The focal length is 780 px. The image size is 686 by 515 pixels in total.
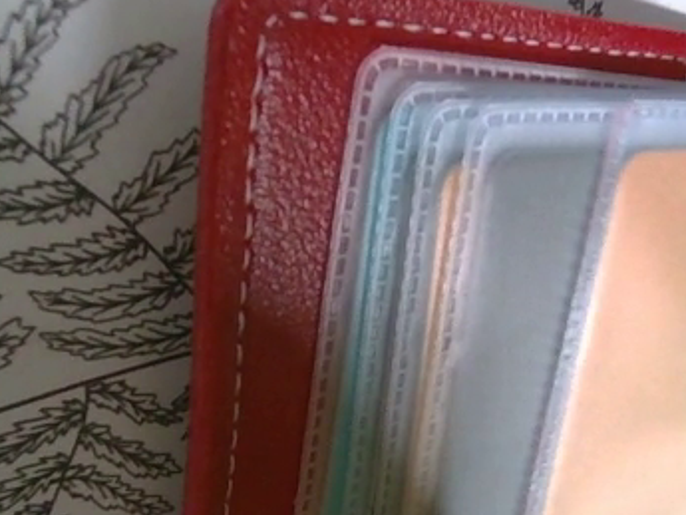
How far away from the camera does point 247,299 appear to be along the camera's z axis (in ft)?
0.230

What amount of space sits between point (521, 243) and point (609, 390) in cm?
2.8

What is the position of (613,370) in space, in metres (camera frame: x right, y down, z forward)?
(0.033, 0.014, 0.090)

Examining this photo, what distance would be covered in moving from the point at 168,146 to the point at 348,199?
0.017 m

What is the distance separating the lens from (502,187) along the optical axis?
0.072 m

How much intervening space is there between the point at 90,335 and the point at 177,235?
0.012 metres

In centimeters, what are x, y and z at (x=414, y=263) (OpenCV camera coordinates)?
(0.7, 0.1, 7.2)

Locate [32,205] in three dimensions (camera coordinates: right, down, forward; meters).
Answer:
(-0.026, -0.004, 0.068)

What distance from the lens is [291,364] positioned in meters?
0.074

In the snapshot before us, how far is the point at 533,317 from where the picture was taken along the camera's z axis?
8.0 centimetres

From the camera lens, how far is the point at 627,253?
84 mm

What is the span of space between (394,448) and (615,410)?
0.031 metres

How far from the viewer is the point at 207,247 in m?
0.068

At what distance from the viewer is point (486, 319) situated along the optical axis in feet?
0.254

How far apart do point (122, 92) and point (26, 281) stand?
0.018 m

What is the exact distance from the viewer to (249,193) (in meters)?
0.067

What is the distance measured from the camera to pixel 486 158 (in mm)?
71
